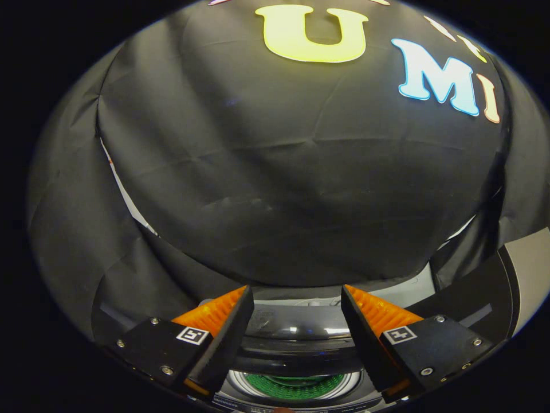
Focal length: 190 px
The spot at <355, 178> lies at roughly 0.518m from the camera.
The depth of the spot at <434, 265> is 0.860m.
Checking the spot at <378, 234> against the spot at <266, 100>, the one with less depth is the spot at <266, 100>.
